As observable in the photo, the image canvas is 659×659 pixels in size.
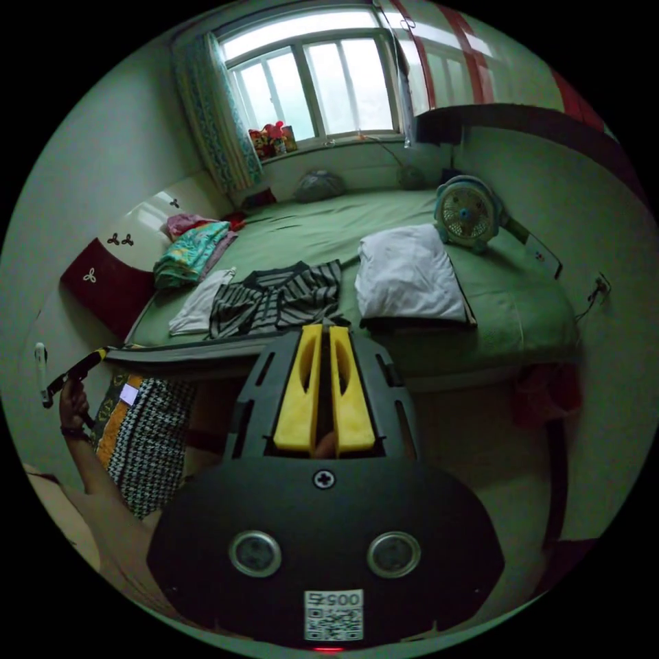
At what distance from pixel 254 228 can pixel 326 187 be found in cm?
71.8

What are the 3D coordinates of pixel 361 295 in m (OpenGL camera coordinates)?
(0.073, 0.097, -0.466)

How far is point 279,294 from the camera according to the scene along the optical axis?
0.716m

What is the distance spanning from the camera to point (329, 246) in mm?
874

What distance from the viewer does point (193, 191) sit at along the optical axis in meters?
1.194

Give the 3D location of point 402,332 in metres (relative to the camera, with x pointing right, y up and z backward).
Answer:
(0.187, 0.006, -0.489)

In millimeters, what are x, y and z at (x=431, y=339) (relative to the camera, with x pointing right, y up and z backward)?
(280, -13, -499)

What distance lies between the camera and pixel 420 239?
547mm

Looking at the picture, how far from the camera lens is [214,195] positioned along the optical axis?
1.435m

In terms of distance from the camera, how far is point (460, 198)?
585 millimetres

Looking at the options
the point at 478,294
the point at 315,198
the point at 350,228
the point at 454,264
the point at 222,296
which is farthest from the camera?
the point at 315,198

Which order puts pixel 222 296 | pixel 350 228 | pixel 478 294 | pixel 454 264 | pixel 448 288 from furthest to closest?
pixel 350 228, pixel 222 296, pixel 454 264, pixel 478 294, pixel 448 288

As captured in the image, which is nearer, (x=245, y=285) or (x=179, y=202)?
(x=245, y=285)

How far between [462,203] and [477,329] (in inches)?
22.12

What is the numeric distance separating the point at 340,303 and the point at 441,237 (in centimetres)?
59.7

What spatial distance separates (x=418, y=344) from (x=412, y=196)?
4.418 feet

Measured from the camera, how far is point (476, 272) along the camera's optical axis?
59.2 cm

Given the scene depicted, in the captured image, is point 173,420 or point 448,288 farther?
point 173,420

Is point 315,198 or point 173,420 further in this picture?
point 315,198

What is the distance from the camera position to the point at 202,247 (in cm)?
98.4

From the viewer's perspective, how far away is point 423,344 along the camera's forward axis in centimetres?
50.2

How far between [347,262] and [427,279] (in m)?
0.362

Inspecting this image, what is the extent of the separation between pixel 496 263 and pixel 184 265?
1.588m
